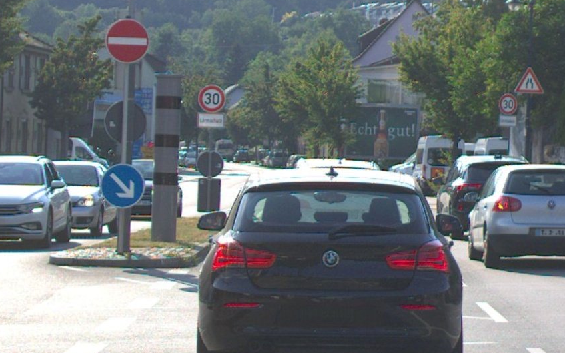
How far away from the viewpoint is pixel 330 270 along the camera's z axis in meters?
14.1

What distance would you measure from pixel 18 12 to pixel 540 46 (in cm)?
1858

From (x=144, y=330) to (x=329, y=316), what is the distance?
17.8 ft

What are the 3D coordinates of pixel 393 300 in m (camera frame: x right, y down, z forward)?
(0.69, 0.77, 14.22)

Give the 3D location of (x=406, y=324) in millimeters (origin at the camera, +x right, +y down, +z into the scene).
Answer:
(766, 907, 14121)

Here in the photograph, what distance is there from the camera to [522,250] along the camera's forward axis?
3143 centimetres

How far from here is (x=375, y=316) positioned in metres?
14.3

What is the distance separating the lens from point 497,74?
70736 millimetres

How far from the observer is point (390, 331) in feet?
45.6

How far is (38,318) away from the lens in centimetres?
2083

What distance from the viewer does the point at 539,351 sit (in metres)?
17.9

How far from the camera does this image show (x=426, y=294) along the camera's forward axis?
14.2 meters

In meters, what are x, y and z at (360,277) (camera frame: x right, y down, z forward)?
(0.48, 0.62, 14.24)

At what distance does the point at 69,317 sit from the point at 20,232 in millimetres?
15029

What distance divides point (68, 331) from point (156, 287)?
635 centimetres

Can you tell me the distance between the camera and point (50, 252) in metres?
32.6
